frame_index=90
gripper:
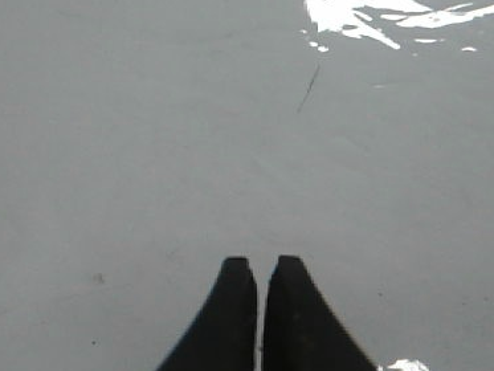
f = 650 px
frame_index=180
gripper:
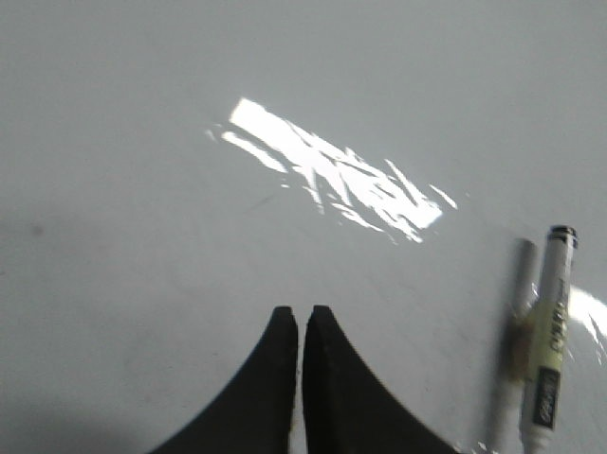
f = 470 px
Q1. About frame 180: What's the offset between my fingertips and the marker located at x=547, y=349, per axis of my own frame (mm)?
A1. 123mm to the right, 77mm down, 97mm forward

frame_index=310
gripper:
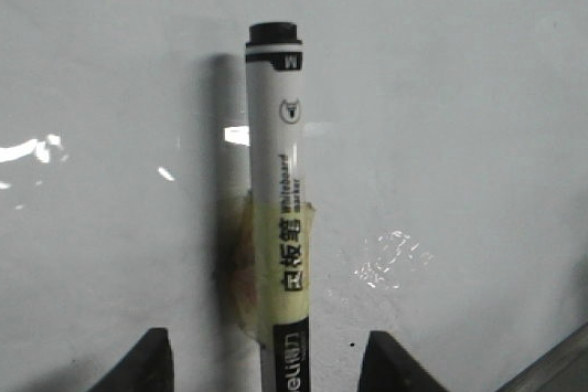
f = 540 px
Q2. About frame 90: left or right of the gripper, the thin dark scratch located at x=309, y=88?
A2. Right

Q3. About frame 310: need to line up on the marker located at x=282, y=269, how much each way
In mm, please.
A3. 4mm to the right, 5mm up

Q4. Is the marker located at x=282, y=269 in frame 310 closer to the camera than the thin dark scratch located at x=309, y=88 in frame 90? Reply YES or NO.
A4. YES

